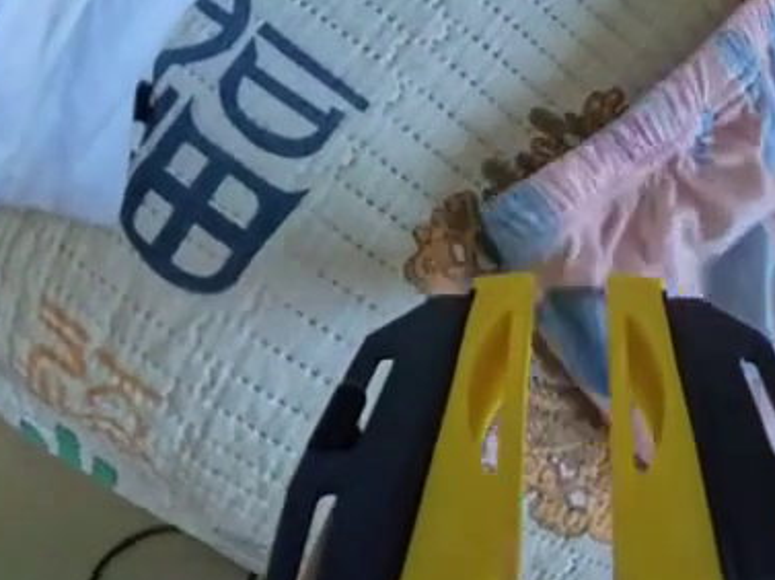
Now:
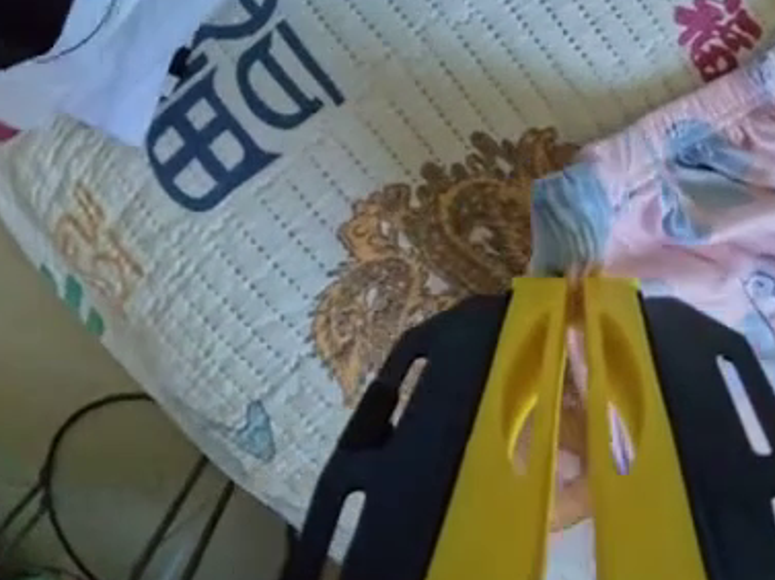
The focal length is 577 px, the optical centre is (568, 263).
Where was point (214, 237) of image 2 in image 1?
[247, 322]
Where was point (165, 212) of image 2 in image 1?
[171, 307]
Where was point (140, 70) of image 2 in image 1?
[96, 119]
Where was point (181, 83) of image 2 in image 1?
[151, 130]
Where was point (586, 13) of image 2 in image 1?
out of view
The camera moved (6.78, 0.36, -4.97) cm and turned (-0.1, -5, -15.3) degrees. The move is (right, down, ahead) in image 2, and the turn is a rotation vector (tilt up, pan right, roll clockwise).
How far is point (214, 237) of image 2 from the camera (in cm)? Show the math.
Same point in image 1: (247, 322)
Lens distortion: too large to triangulate
Depth by eye: about 23.8 cm
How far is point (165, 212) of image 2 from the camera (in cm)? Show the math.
Same point in image 1: (171, 307)
Lens distortion: too large to triangulate
Depth by eye: about 23.0 cm
